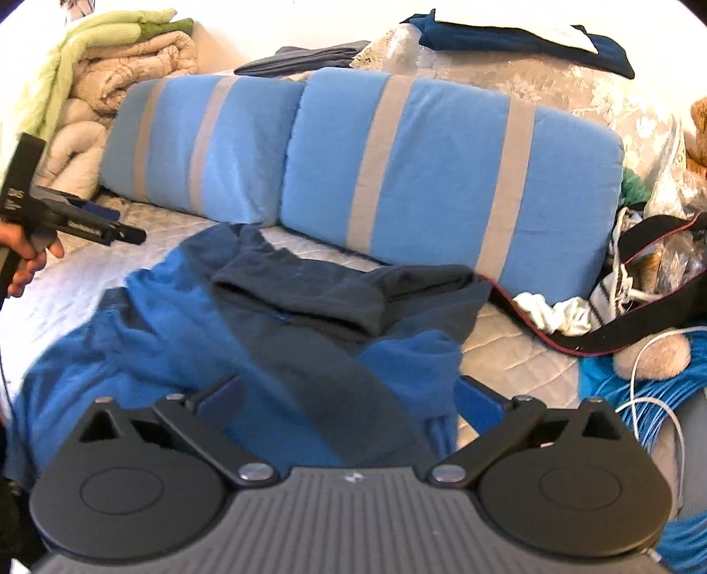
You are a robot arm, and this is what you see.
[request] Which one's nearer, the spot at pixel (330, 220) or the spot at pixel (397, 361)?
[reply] spot at pixel (397, 361)
